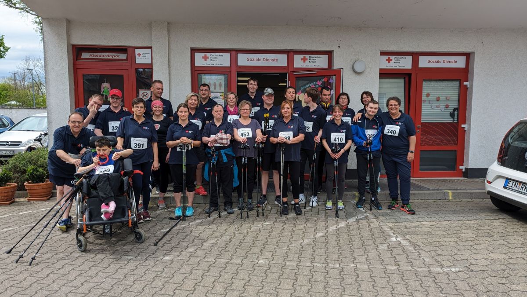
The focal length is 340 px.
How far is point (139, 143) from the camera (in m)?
5.184
